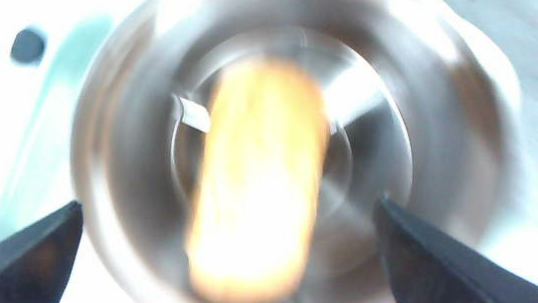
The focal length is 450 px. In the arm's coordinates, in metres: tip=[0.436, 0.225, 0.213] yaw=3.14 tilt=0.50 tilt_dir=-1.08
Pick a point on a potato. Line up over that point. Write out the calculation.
Potato: pixel (258, 177)
Where the gripper would land: (258, 194)
Gap right in the image ~ 0.000 m
Gap up in the image ~ 0.006 m
Image right, in the arm's axes = (cos(yaw), sin(yaw)) = (cos(3.14), sin(3.14)) = (-1.000, 0.002)
Image up, in the arm's axes = (-sin(yaw), cos(yaw)) = (-0.002, -1.000)
Move = gap right * image right + gap up * image up = 0.000 * (-1.000, 0.002) + 0.006 * (-0.002, -1.000) = (0.000, -0.006) m
Goal = tip + move = (0.436, 0.225) + (0.000, -0.006) = (0.436, 0.219) m
Length of the move = sqrt(0.000**2 + (-0.006)**2) = 0.006 m
Lined up before the move (within 0.02 m)? 0.006 < 0.02, so yes
